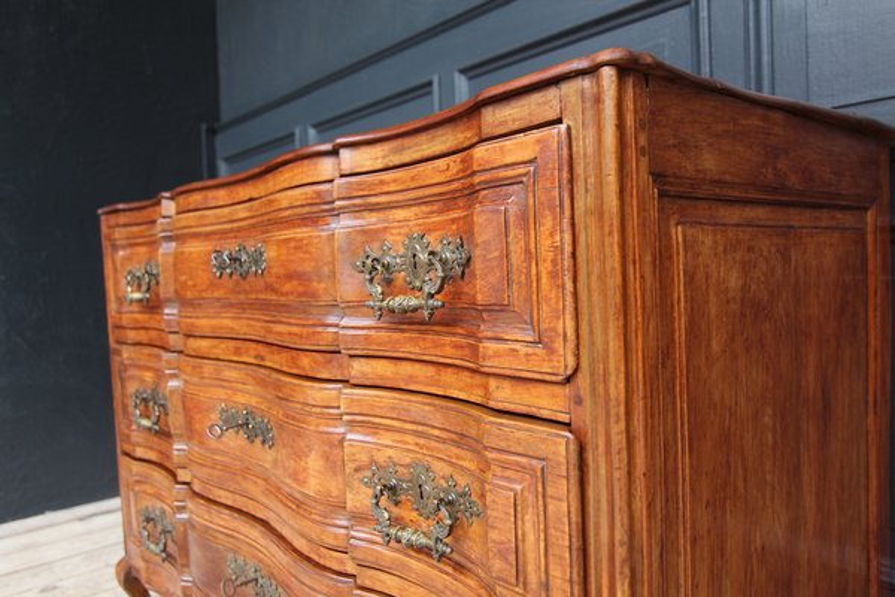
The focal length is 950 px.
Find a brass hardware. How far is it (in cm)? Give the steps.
Pixel: (422, 503)
Edges: (361, 481), (470, 524)
Apparent span = sqrt((470 - 361)^2 + (524 - 481)^2) = 117 px
True span ≈ 13.0 cm
Distance = focal length * true span / apparent span = 950 * 13.0 / 117 = 105.6 cm
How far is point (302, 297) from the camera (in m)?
1.200
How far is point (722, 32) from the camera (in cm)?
140.4
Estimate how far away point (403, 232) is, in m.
1.058
